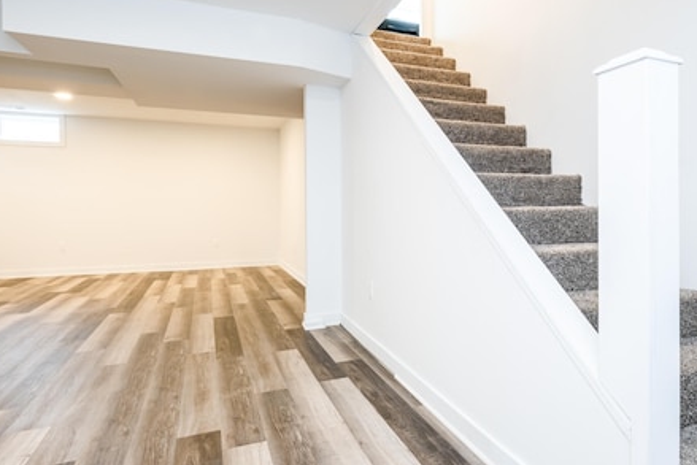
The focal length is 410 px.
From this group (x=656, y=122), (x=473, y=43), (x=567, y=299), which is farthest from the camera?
(x=473, y=43)

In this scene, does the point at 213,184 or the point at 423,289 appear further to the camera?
the point at 213,184

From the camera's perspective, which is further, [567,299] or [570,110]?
[570,110]

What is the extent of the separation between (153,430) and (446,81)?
3076 mm

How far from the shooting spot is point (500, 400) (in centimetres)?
147

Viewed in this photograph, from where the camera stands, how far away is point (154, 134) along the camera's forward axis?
661 centimetres

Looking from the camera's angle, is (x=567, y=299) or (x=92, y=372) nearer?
(x=567, y=299)

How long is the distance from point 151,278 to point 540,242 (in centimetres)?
548

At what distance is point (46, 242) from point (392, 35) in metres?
5.65

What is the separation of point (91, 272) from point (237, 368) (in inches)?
195

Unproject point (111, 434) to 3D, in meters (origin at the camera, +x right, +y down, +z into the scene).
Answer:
(-0.99, 0.85, 1.88)

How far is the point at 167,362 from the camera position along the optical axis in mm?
2722

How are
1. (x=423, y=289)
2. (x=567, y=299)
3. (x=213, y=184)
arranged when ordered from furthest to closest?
(x=213, y=184) > (x=423, y=289) > (x=567, y=299)

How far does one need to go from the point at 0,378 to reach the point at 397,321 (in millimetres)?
2277

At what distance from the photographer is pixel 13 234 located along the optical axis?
20.4 ft

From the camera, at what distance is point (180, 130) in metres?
6.68

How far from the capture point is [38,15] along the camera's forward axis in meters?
2.31

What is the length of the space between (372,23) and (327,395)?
232cm

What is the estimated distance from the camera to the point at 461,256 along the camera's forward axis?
1.67 meters

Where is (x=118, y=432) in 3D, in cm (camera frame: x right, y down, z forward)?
(-97, 85, 190)

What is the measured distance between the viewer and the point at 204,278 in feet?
19.5

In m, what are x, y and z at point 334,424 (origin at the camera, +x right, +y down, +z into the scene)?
(-0.05, 0.85, 1.87)

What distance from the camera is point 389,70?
2.47 meters
